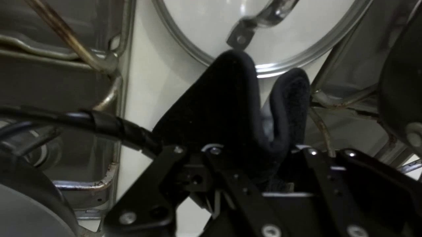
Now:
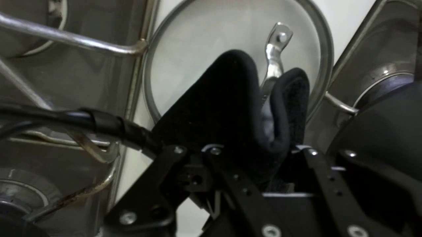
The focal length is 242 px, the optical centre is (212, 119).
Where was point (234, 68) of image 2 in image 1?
moved
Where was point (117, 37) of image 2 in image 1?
out of view
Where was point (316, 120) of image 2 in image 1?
[365, 30]
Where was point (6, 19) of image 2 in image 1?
out of view
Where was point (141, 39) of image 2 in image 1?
out of view
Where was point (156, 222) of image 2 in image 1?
on the gripper
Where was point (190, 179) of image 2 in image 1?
on the gripper
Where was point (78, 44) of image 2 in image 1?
out of view
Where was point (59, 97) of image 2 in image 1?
out of view
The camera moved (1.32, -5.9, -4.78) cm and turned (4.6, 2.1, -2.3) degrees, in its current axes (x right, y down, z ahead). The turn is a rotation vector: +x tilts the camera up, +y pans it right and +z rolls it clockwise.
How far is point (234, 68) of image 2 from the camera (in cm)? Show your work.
Match in image 1: it moved, so can't triangulate
Estimated depth ≈ 12.7 cm
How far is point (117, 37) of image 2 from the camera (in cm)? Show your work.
Match in image 1: out of view, so can't triangulate
Estimated depth ≈ 19.3 cm
